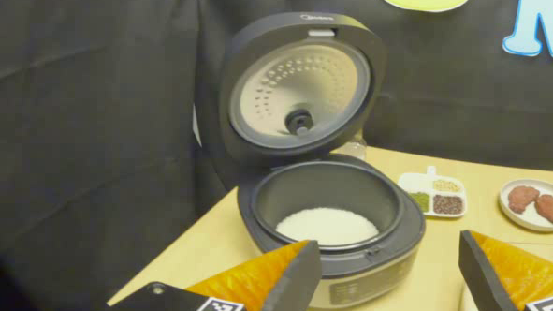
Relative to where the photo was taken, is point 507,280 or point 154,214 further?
point 154,214

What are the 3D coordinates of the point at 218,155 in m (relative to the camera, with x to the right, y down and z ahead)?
(-0.229, 0.009, 1.163)

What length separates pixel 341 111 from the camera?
48.5 centimetres

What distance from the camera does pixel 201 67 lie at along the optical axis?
0.979 meters

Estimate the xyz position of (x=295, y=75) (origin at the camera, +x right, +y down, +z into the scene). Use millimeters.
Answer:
(23, -126, 408)

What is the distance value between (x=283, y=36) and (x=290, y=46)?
0.072 feet

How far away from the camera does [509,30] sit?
0.545 meters

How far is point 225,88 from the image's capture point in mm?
366

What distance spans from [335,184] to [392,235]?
184 mm

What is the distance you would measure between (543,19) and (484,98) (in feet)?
1.075

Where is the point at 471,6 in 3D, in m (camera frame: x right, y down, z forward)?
(0.490, -0.447, 0.567)

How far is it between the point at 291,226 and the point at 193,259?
0.710 ft

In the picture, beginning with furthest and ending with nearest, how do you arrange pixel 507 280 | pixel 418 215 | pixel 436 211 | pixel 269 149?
1. pixel 436 211
2. pixel 269 149
3. pixel 418 215
4. pixel 507 280

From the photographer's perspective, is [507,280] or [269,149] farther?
[269,149]

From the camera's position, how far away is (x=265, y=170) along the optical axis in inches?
20.25

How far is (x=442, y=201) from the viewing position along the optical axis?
605 millimetres

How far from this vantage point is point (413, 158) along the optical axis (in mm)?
811

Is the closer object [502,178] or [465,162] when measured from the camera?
[502,178]

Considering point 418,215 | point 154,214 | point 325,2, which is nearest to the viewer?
point 418,215

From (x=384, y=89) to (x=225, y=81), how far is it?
59.3 cm

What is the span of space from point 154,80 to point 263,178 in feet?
1.911

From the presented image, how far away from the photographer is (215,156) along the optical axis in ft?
3.839

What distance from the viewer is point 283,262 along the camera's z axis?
135 mm
